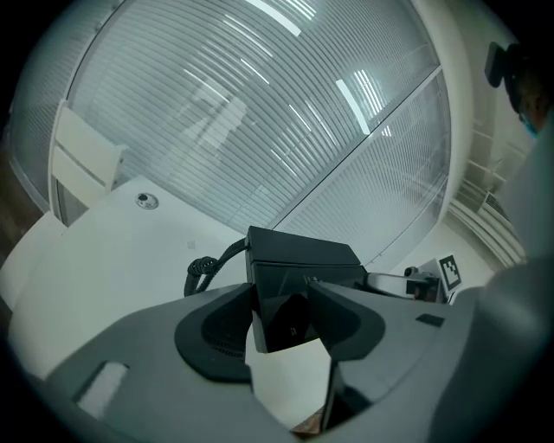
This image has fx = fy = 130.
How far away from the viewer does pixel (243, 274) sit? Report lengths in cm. 37 cm
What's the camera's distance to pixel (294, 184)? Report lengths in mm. 490 mm
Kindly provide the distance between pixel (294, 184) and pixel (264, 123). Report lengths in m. 0.24 m
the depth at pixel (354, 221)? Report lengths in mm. 687 mm
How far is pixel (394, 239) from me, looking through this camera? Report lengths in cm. 97 cm
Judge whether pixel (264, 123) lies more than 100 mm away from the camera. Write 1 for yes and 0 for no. 1
